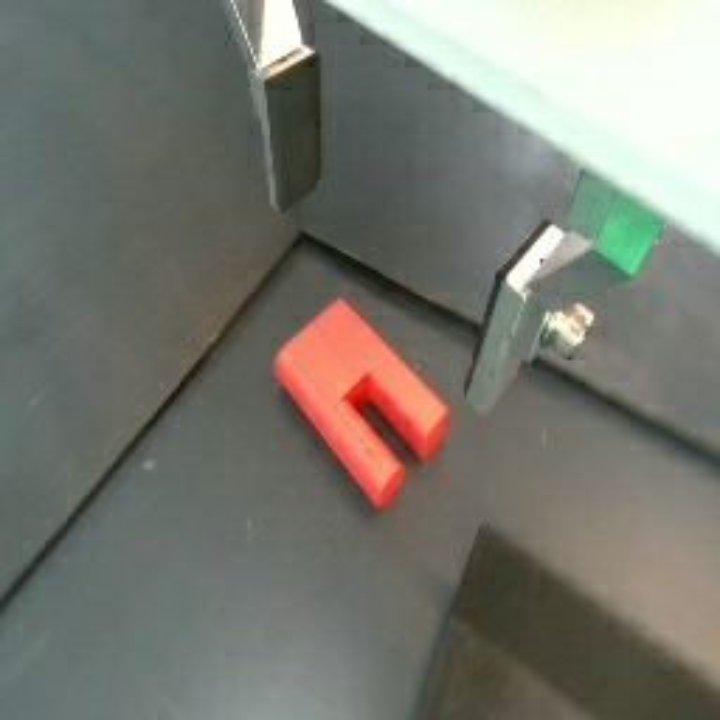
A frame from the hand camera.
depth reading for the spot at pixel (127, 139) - 29 cm.
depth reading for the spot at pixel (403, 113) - 34 cm.
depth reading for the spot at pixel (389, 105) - 34 cm.
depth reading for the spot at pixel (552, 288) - 11 cm.
